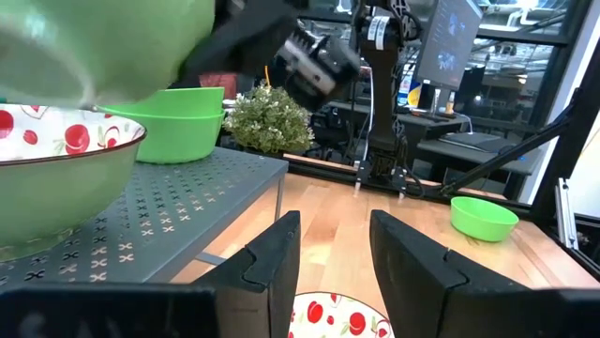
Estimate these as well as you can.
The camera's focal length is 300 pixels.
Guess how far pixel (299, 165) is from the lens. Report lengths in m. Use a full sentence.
The range from the camera to pixel (299, 165) is 0.799 m.
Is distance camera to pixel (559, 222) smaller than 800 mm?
yes
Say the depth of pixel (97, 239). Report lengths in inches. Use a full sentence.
From the lens, pixel (97, 239) is about 6.5 in away.
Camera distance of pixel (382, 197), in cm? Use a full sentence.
The range from the camera to pixel (382, 197) is 69.7 cm.
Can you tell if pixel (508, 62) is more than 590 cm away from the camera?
no
